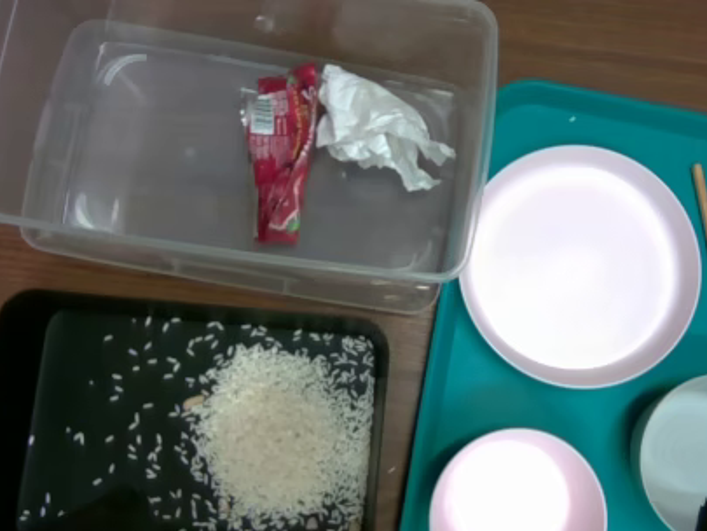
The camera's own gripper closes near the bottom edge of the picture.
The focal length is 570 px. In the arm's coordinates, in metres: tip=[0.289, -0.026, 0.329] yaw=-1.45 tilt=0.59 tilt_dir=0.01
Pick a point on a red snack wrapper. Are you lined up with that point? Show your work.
Red snack wrapper: pixel (278, 166)
Going straight down, the gripper lands at: (392, 419)
Error right in the image ≈ -0.090 m
Error up in the image ≈ 0.187 m
Image right, in the arm's axes = (cos(yaw), sin(yaw)) = (cos(-1.45), sin(-1.45)) = (0.121, -0.993)
Image up, in the arm's axes = (-sin(yaw), cos(yaw)) = (0.993, 0.121)
Move = error right · image right + error up · image up = -0.090 · (0.121, -0.993) + 0.187 · (0.993, 0.121) = (0.175, 0.112) m
Goal = tip + move = (0.289, -0.026) + (0.175, 0.112) = (0.464, 0.086) m
Distance to move = √(0.175² + 0.112²) = 0.208 m
Lined up (within 0.02 m)? 0.208 ≥ 0.02, so no
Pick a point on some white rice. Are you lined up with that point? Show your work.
White rice: pixel (278, 435)
Going straight down, the gripper lands at: (392, 419)
Error right in the image ≈ -0.084 m
Error up in the image ≈ -0.013 m
Image right, in the arm's axes = (cos(yaw), sin(yaw)) = (cos(-1.45), sin(-1.45)) = (0.121, -0.993)
Image up, in the arm's axes = (-sin(yaw), cos(yaw)) = (0.993, 0.121)
Move = error right · image right + error up · image up = -0.084 · (0.121, -0.993) + (-0.013) · (0.993, 0.121) = (-0.023, 0.082) m
Goal = tip + move = (0.289, -0.026) + (-0.023, 0.082) = (0.266, 0.056) m
Distance to move = √((-0.023)² + 0.082²) = 0.085 m
Lined up (within 0.02 m)? 0.085 ≥ 0.02, so no
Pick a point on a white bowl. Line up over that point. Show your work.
White bowl: pixel (517, 521)
Going straight down, the gripper lands at: (392, 419)
Error right in the image ≈ 0.092 m
Error up in the image ≈ -0.073 m
Image right, in the arm's axes = (cos(yaw), sin(yaw)) = (cos(-1.45), sin(-1.45)) = (0.121, -0.993)
Image up, in the arm's axes = (-sin(yaw), cos(yaw)) = (0.993, 0.121)
Move = error right · image right + error up · image up = 0.092 · (0.121, -0.993) + (-0.073) · (0.993, 0.121) = (-0.061, -0.100) m
Goal = tip + move = (0.289, -0.026) + (-0.061, -0.100) = (0.228, -0.126) m
Distance to move = √((-0.061)² + (-0.100)²) = 0.117 m
Lined up before the move (within 0.02 m)? 0.117 ≥ 0.02, so no
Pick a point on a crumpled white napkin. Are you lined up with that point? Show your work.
Crumpled white napkin: pixel (374, 128)
Going straight down, the gripper lands at: (392, 419)
Error right in the image ≈ -0.018 m
Error up in the image ≈ 0.203 m
Image right, in the arm's axes = (cos(yaw), sin(yaw)) = (cos(-1.45), sin(-1.45)) = (0.121, -0.993)
Image up, in the arm's axes = (-sin(yaw), cos(yaw)) = (0.993, 0.121)
Move = error right · image right + error up · image up = -0.018 · (0.121, -0.993) + 0.203 · (0.993, 0.121) = (0.199, 0.042) m
Goal = tip + move = (0.289, -0.026) + (0.199, 0.042) = (0.488, 0.016) m
Distance to move = √(0.199² + 0.042²) = 0.203 m
Lined up (within 0.02 m)? 0.203 ≥ 0.02, so no
